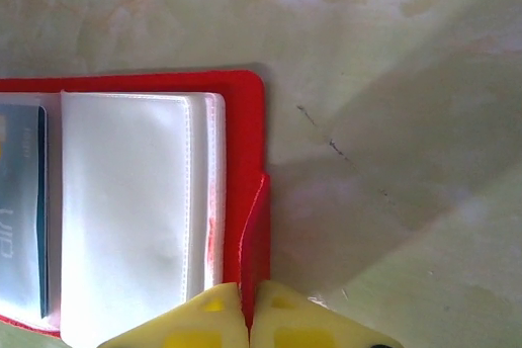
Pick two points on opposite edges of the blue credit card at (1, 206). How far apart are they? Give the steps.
Physical size ≈ 8.7 cm
Opposite edges: (1, 104), (3, 313)
Apparent size = sqrt((3 - 1)^2 + (313 - 104)^2) = 209 px
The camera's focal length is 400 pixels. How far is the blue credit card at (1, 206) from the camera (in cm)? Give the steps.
Depth = focal length * physical size / apparent size = 400 * 8.7 / 209 = 16.7 cm
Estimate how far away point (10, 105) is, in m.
0.148
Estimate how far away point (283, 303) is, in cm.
8.0
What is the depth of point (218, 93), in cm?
11.6
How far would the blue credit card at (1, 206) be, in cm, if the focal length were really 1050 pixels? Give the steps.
Depth = focal length * physical size / apparent size = 1050 * 8.7 / 209 = 43.7 cm
